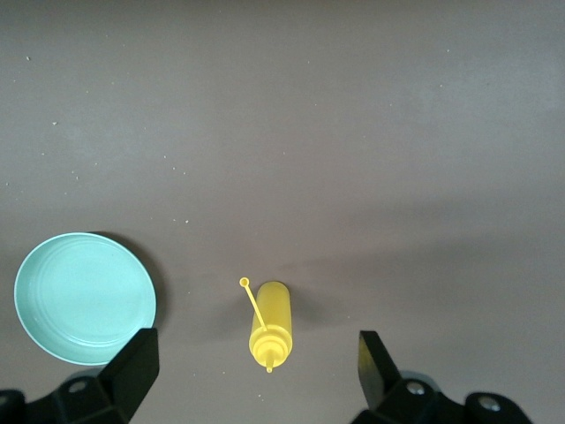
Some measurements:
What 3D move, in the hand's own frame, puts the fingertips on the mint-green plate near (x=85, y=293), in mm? Left: 280 millimetres, then down: 97 millimetres, then forward: 329 millimetres.
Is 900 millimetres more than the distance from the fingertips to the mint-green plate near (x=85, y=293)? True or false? true
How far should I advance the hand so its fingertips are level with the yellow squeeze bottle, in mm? About 198 millimetres.
